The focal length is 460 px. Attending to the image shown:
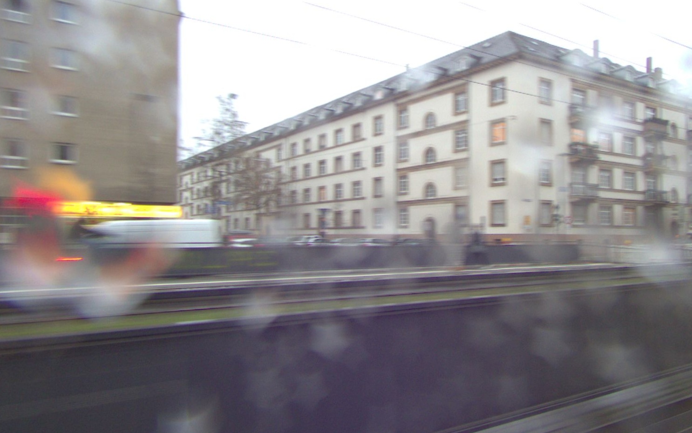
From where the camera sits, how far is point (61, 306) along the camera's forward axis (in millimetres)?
9248

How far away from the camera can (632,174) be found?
137ft

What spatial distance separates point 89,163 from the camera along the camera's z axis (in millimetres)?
28969

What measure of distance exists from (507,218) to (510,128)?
6859 millimetres

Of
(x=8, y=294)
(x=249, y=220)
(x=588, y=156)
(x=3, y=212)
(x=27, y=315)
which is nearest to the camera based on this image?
(x=8, y=294)

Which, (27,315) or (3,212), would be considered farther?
(3,212)

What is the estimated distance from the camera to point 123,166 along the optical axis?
29829 millimetres

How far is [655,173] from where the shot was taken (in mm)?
43668

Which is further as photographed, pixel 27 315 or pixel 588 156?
pixel 588 156

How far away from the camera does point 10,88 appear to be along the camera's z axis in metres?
27.5

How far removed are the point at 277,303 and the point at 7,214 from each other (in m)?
26.1

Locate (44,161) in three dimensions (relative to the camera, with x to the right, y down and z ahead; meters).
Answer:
(-17.67, -3.08, 27.93)

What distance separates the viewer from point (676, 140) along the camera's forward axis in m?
45.7

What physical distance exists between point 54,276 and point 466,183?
33346mm

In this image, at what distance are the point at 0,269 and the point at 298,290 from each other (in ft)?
22.3

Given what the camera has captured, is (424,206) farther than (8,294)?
Yes

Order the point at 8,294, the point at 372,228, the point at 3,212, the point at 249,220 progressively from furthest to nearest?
the point at 249,220, the point at 372,228, the point at 3,212, the point at 8,294

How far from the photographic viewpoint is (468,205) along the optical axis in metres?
38.7

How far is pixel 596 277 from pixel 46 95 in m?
30.4

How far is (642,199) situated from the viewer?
138ft

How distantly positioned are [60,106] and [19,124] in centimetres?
423

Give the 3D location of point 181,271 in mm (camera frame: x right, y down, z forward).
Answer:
(-4374, 1420, 12462)

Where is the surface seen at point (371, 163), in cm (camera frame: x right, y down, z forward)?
(281, -542, 4918)
